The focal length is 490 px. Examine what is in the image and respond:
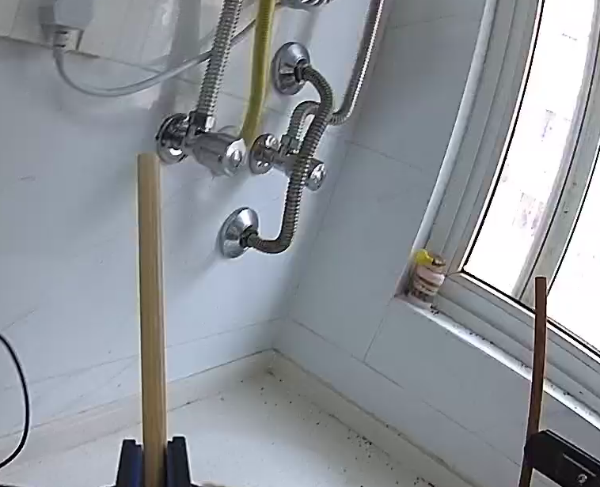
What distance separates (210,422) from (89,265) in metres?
0.307

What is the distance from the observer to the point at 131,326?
0.487 meters

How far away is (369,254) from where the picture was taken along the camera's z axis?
0.740 metres

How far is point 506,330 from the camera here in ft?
2.315

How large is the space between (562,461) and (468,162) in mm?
577

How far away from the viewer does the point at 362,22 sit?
639 millimetres

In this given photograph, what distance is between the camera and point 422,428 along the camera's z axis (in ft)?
2.289

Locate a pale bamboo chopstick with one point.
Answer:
(150, 300)

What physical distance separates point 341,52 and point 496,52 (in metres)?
0.272

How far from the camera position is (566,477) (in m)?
0.208

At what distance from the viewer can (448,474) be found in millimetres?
659

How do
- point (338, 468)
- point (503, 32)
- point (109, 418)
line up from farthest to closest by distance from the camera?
point (503, 32)
point (338, 468)
point (109, 418)

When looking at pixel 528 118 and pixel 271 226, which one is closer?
pixel 271 226

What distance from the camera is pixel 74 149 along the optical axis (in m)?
0.347

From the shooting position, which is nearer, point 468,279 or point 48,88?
point 48,88

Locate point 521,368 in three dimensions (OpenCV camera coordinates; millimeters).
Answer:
(336, 161, 651)

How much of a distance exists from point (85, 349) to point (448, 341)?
49.7 cm

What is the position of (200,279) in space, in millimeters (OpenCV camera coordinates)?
(-116, 42, 561)
